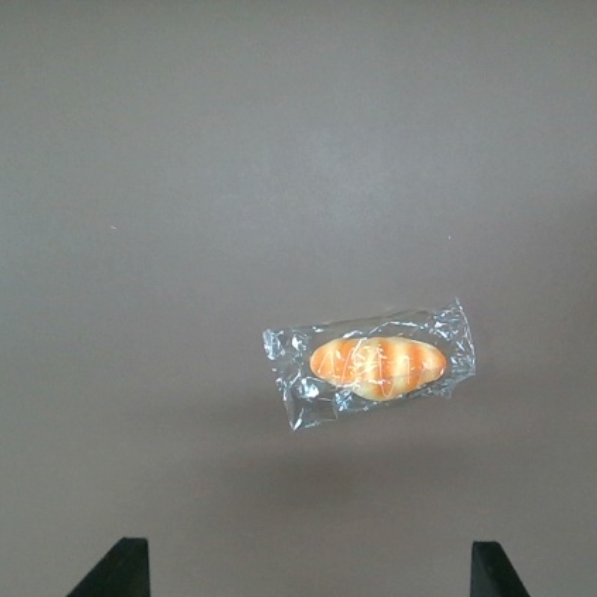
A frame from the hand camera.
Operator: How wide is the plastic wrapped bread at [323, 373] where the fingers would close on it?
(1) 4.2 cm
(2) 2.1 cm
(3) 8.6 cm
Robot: (3)
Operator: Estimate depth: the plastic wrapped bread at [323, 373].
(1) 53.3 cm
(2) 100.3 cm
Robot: (1)
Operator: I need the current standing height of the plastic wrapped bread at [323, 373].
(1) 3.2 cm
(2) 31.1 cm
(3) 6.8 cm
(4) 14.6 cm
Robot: (1)
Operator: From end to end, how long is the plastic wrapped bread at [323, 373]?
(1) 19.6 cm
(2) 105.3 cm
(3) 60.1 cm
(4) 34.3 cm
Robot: (1)
